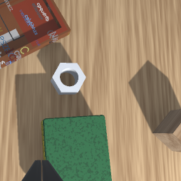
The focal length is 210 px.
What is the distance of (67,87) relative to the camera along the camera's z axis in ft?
0.75

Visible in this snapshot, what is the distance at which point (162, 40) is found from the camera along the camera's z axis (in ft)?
0.96

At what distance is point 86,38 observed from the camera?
26.5 centimetres

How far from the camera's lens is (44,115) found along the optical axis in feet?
0.76

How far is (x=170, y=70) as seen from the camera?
0.949ft

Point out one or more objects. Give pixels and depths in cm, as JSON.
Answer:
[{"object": "sponge", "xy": [81, 160], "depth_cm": 20.5}, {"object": "nut", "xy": [72, 71], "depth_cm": 24.2}]

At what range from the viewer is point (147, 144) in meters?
0.26

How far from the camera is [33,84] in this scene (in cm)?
23.6
